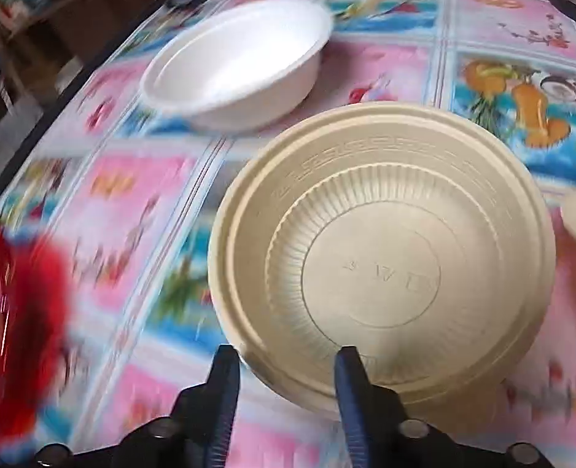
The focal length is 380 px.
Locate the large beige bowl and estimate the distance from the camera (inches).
(382,263), 6 in

